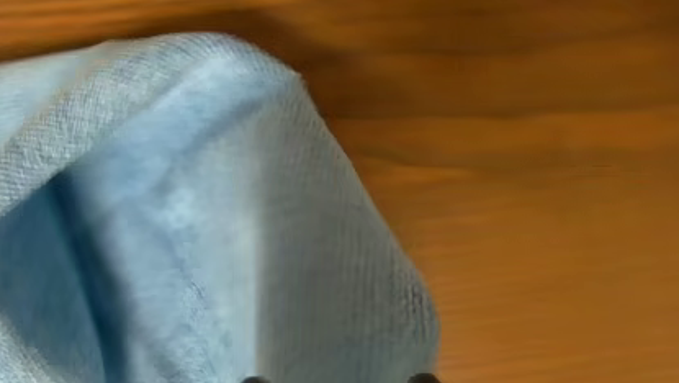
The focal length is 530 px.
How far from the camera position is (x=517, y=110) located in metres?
0.214

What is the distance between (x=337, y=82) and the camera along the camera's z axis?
8.46 inches

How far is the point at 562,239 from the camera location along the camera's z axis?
8.38 inches

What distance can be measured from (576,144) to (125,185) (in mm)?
178

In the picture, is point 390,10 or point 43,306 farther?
point 390,10

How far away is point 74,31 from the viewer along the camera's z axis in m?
0.216

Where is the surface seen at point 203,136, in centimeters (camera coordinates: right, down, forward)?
(-5.0, -2.0, 19.7)

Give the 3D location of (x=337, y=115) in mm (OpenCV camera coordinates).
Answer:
(-1, -30, 215)

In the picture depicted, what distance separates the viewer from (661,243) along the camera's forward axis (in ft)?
0.697

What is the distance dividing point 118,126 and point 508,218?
152 millimetres

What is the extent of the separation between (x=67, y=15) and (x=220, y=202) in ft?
0.333

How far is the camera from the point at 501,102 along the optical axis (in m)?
0.214

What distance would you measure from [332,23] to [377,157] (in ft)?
0.185

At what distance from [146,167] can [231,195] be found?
36 millimetres

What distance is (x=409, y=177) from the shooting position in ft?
0.702

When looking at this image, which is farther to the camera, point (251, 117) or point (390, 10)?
point (390, 10)

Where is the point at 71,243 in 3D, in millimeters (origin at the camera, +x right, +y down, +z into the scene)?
(-105, 20, 204)

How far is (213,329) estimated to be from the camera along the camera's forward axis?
0.665 ft

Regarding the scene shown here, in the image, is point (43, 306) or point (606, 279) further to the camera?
point (606, 279)

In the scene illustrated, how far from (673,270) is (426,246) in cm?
10.0

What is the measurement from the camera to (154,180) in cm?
20.4
